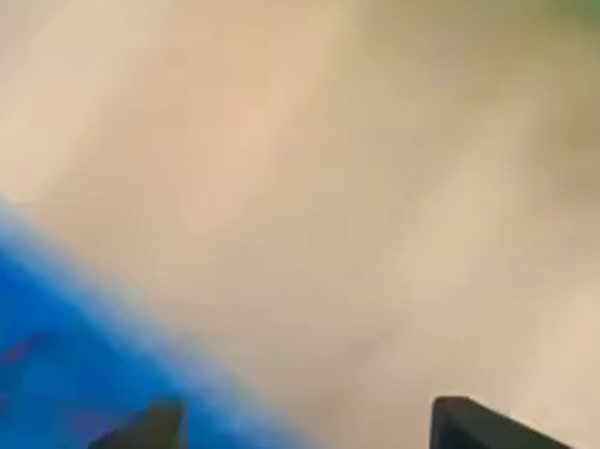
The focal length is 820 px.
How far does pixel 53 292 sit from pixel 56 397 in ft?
0.194

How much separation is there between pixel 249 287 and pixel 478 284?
63 mm

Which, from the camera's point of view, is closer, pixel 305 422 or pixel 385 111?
pixel 305 422

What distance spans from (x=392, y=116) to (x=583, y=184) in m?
0.056

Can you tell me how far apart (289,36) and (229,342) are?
94 mm

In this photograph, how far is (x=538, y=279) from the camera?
8.96 inches

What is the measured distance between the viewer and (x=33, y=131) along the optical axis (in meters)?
0.242

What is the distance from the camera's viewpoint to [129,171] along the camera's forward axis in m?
0.238

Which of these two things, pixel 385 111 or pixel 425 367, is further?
pixel 385 111

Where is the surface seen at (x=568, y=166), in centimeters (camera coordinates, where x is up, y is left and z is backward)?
(1.6, -7.5, -23.7)

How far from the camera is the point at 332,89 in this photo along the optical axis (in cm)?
24.5

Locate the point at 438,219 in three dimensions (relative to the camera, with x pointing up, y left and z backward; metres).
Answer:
(0.001, -0.038, -0.233)

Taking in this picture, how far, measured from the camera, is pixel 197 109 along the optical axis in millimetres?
244

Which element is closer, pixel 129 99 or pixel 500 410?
pixel 500 410

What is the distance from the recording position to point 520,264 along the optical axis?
0.229m

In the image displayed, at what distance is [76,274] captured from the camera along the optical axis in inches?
9.03

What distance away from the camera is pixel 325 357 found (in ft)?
0.728

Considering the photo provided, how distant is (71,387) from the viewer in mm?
218

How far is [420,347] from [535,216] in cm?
4.9

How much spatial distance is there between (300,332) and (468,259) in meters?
0.051

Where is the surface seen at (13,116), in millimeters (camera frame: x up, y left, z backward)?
(32, 87, -244)
